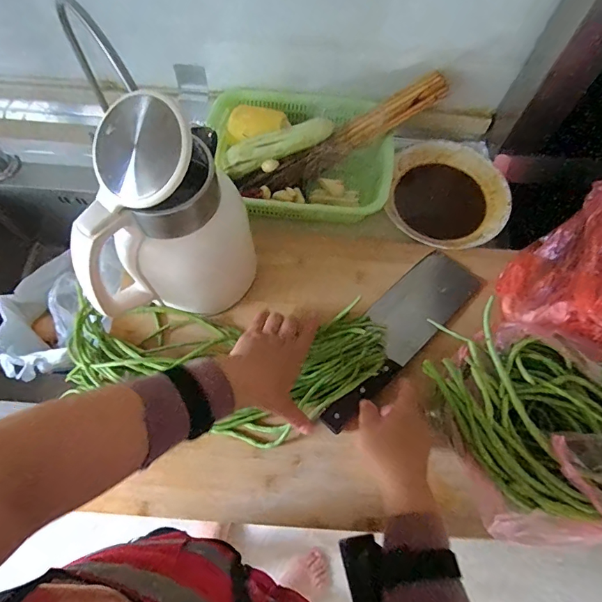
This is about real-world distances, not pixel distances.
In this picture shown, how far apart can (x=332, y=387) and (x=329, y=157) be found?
34.0 cm

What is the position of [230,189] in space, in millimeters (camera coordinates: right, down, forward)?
(-89, -141, 544)

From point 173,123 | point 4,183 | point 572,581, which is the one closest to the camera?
point 173,123

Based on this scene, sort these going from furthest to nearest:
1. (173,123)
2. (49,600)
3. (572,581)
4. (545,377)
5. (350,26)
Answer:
1. (572,581)
2. (350,26)
3. (545,377)
4. (173,123)
5. (49,600)

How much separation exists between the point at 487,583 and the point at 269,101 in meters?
1.33

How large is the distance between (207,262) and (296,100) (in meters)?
0.30

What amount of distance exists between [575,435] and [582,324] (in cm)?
13.1

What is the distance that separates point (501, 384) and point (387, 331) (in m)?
0.16

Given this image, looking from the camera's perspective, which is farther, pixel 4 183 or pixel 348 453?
pixel 4 183

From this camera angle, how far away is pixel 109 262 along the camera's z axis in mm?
678

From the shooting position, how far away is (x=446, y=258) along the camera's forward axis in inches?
24.75

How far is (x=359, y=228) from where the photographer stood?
0.65 metres

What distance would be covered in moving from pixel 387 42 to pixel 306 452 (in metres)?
0.57

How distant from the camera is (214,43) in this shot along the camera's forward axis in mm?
633

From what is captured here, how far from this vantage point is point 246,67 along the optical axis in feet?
2.11

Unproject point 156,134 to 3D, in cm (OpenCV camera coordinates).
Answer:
(-12.5, -14.4, 37.2)

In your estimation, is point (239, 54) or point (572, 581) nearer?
point (239, 54)

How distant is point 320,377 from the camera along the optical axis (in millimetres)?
538

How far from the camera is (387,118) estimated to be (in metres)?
0.63

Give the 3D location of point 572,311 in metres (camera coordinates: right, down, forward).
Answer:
(0.327, 0.013, 0.519)

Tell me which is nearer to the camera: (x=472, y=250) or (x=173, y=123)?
(x=173, y=123)

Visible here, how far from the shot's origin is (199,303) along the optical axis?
58.2 centimetres

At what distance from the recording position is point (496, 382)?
1.577 feet
